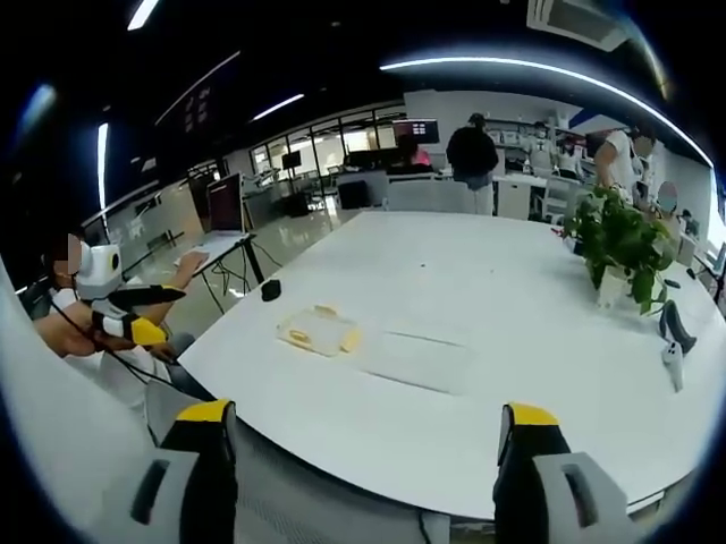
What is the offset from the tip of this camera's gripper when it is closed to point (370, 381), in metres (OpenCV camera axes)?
(-0.001, 0.105, 0.262)

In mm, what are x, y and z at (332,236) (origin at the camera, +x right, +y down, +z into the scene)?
(-141, -235, 1058)

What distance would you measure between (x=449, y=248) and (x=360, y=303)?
15.56 inches

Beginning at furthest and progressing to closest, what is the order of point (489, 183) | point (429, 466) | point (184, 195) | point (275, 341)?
point (184, 195) → point (489, 183) → point (275, 341) → point (429, 466)

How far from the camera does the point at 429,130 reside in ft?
8.247

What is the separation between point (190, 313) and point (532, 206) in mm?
4236

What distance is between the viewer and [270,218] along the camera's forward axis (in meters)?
4.938

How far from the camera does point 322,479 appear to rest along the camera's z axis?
25.1cm

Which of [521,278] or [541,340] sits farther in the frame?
[521,278]

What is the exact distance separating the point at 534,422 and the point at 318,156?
6154 millimetres

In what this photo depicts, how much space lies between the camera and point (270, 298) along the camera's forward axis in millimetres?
662

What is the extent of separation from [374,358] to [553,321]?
16.00 inches

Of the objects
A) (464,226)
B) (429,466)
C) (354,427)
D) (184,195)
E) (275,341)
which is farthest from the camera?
(184,195)

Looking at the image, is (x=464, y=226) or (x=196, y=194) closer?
(x=464, y=226)

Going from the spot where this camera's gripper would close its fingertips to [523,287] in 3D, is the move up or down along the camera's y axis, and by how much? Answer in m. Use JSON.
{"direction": "up", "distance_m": 0.058}

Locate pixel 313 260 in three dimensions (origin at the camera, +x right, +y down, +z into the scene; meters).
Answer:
(-0.186, -0.103, 0.862)

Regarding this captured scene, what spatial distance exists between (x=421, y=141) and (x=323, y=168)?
332.7 cm

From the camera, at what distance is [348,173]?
422.1 cm

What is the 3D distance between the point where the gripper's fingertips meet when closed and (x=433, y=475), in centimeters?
23.1

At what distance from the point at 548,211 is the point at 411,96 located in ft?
12.229

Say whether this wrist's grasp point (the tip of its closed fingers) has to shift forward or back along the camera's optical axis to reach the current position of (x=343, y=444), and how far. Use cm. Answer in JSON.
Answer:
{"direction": "forward", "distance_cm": 16.5}

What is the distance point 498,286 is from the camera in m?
0.552

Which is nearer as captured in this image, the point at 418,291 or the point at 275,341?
the point at 275,341

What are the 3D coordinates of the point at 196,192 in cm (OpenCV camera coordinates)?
(-411.6, -237.0, 445.9)

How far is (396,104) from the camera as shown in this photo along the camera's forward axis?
409.2 cm

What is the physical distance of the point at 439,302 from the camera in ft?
1.772

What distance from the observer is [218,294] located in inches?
95.92
